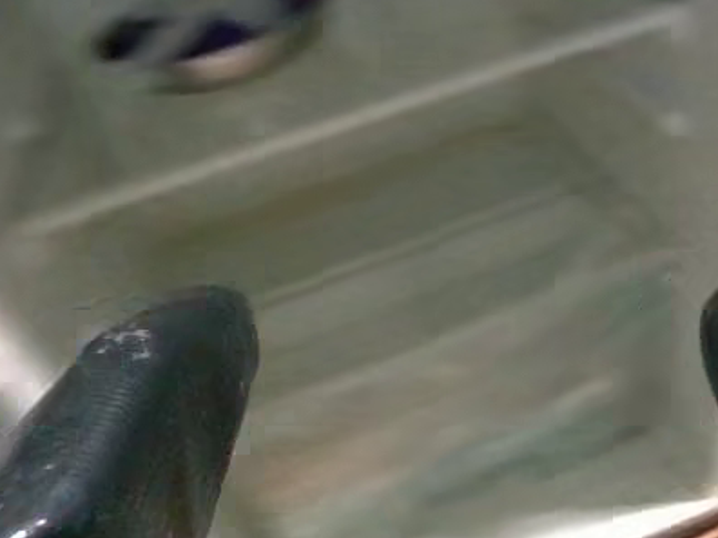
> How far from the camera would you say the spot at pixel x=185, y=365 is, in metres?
Approximately 0.077 m
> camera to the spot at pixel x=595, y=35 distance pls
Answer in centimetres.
Approximately 41.1 cm
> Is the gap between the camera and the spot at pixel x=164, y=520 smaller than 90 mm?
Yes
